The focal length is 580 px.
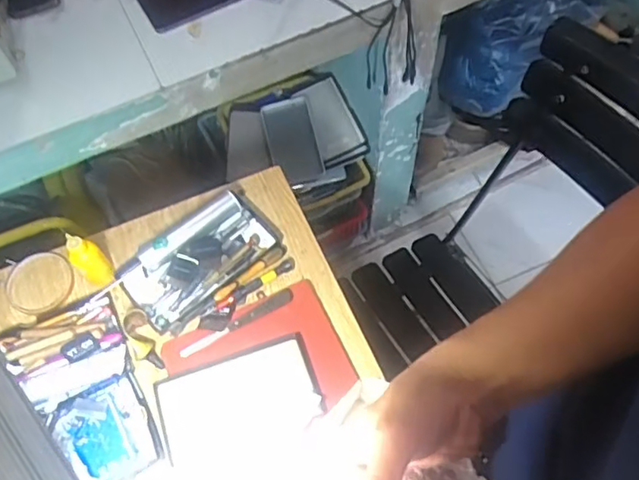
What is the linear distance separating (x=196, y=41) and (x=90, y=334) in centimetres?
40.1

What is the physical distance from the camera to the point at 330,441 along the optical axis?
636 mm

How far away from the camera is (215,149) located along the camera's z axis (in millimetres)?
1220

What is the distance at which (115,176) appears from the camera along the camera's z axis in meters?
1.218

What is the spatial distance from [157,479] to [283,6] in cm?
60.3

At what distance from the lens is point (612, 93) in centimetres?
69.7

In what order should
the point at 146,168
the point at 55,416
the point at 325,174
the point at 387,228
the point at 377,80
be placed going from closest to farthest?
1. the point at 55,416
2. the point at 377,80
3. the point at 325,174
4. the point at 146,168
5. the point at 387,228

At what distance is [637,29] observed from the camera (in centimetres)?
130.8

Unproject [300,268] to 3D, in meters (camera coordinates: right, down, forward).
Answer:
(-0.024, 0.036, 0.728)

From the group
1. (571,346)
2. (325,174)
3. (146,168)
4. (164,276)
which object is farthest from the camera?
(146,168)

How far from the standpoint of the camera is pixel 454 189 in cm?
147.3

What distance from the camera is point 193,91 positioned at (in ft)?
2.505

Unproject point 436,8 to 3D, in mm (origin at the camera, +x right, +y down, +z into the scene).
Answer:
(170, -335, 838)

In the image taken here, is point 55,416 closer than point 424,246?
Yes

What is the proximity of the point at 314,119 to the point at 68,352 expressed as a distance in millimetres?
674

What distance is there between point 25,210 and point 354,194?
23.95 inches

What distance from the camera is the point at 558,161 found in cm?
81.0

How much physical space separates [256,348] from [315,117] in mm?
603

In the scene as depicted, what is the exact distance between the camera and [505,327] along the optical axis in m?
0.392

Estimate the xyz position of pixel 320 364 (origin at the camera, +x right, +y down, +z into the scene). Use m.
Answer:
(0.001, 0.145, 0.669)

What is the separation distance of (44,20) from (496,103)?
0.948m

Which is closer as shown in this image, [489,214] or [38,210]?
[38,210]

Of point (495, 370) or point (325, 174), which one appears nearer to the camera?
point (495, 370)
